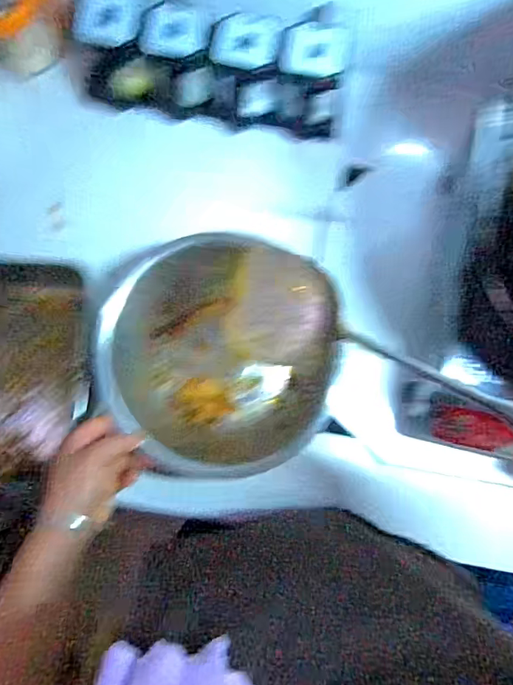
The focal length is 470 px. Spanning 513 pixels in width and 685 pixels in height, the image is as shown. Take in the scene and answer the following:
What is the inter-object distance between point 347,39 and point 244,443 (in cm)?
48.9

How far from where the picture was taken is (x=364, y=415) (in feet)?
1.941

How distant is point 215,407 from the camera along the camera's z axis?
55.8 cm

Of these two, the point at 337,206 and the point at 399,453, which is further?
the point at 337,206

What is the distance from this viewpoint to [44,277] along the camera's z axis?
604mm

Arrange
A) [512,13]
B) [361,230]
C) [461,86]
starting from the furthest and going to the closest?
[361,230], [461,86], [512,13]

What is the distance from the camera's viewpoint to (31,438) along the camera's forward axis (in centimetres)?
58.1

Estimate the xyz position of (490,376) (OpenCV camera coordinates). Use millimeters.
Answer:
(238, 34, 483)

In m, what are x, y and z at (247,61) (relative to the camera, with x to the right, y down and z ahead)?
(-0.011, -0.321, 0.544)

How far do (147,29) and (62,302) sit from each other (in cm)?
33.7

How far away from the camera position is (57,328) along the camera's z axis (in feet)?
2.000

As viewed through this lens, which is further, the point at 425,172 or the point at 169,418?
the point at 425,172

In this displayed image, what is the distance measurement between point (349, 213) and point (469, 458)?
1.132 feet

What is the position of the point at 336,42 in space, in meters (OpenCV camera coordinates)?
(0.094, -0.350, 0.556)

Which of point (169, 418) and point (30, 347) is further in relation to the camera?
point (30, 347)

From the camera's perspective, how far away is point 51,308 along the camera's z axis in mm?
605

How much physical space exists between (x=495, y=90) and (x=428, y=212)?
147 mm

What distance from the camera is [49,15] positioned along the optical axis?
618 millimetres

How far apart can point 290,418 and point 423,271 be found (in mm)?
262

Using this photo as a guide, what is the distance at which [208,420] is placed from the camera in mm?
552

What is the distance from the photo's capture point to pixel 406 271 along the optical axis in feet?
2.084

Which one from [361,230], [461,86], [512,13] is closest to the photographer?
[512,13]

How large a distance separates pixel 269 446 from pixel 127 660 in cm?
33.8
